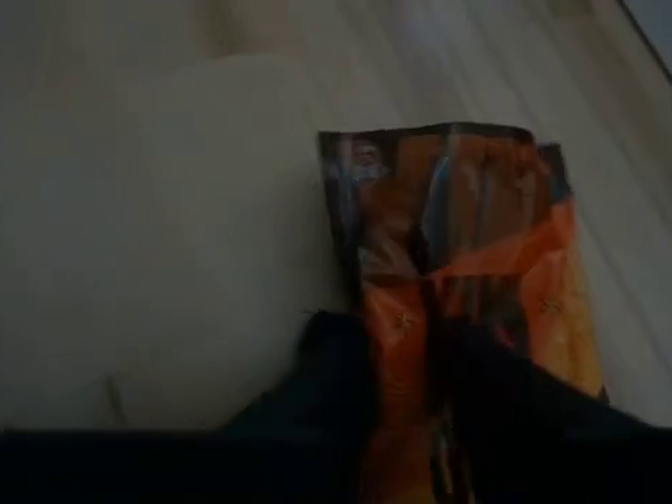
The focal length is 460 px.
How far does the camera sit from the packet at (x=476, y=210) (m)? 0.09
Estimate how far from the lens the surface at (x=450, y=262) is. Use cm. 9
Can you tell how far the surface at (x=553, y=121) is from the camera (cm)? 13
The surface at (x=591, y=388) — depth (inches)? 4
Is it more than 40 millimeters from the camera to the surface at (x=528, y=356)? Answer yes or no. yes
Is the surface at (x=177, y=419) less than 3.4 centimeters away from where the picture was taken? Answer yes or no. no
